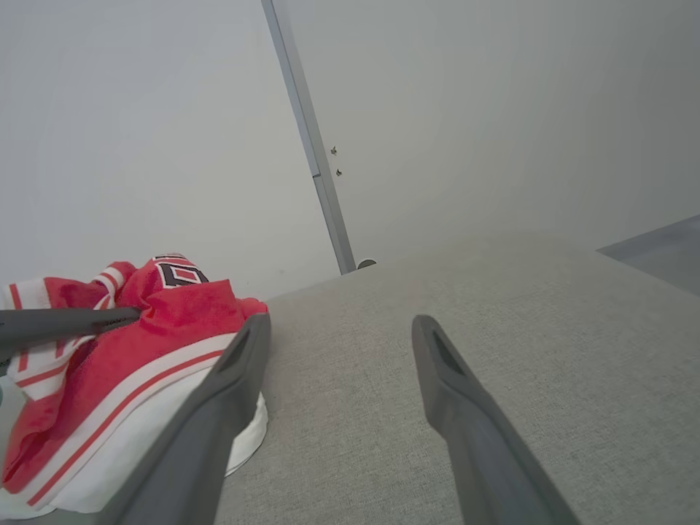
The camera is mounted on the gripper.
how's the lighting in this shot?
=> it's fairly dim and flat, with soft light and no harsh shadows.
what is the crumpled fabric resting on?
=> the fabric is resting on a plain grey surface.
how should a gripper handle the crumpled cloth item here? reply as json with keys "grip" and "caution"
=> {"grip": "pinch a raised fold of the fabric and lift slowly", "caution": "another dark tool is touching the cloth, so avoid bumping it or pulling against it"}
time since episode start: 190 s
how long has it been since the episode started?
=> 190 seconds
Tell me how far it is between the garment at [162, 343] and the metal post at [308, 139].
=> 43.8 centimeters.
